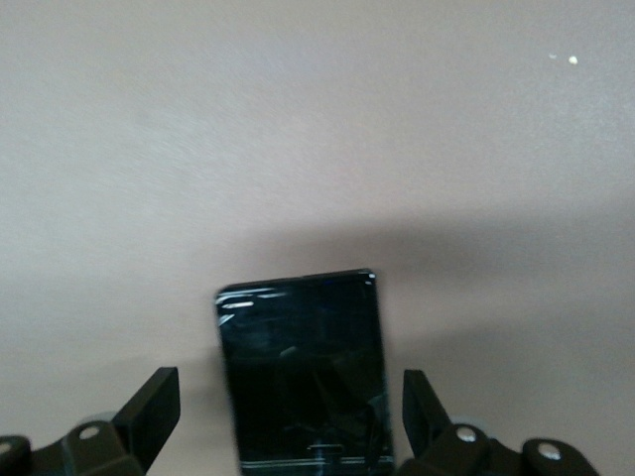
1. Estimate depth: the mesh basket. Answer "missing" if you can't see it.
missing
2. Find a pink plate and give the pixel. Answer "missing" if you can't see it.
missing
